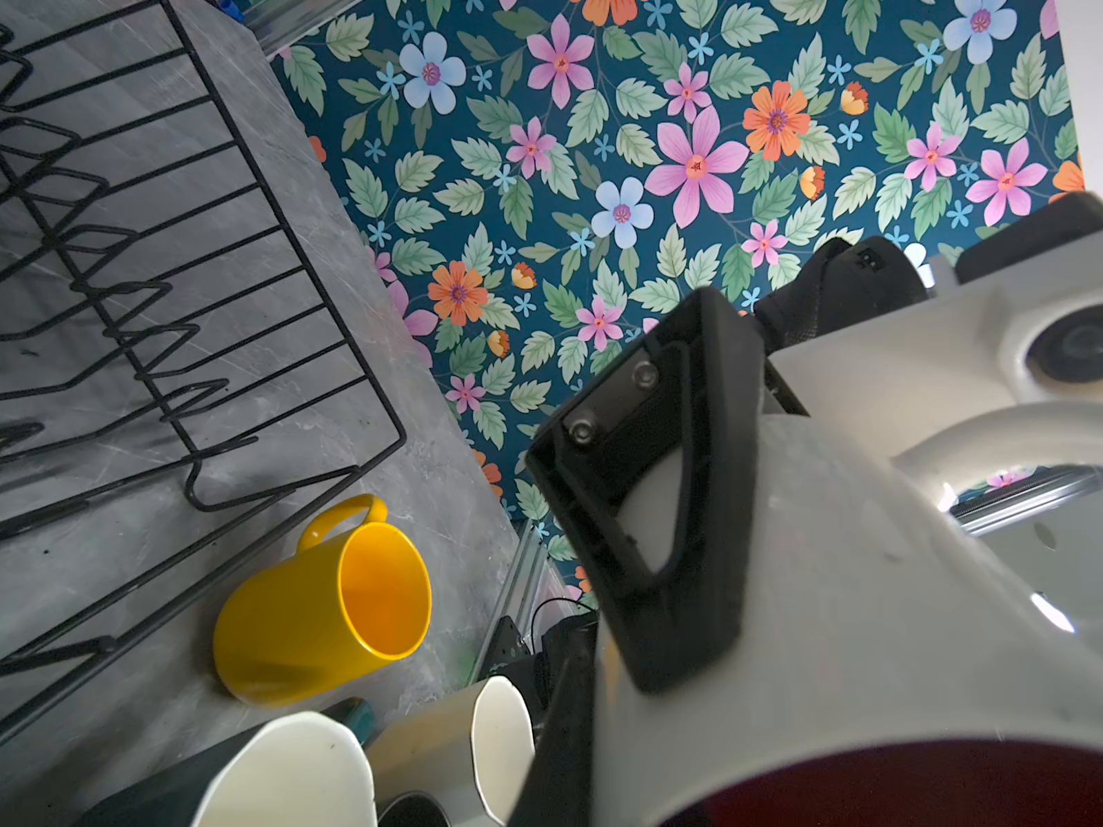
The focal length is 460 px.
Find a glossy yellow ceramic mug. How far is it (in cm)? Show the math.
Location: (330, 615)
Edges: (283, 562), (360, 677)
Size in the image = sqrt((360 - 283)**2 + (677 - 562)**2) = 138 px
True size ~ 7.9 cm
Distance = focal length * true size / size in the image = 460 * 7.9 / 138 = 26.3 cm
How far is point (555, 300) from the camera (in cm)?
70.2
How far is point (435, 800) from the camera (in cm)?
26.4
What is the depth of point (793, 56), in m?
0.611
